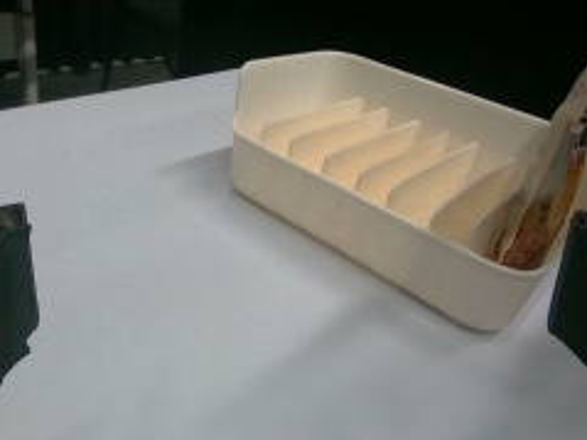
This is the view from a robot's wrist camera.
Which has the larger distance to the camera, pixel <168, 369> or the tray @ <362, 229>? the tray @ <362, 229>
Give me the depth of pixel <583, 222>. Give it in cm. 8.2 centimeters
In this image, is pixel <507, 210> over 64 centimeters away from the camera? nope
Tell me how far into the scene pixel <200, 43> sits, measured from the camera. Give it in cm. 156.3 centimeters
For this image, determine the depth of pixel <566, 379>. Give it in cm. 29.8 centimeters
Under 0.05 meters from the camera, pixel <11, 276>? nope
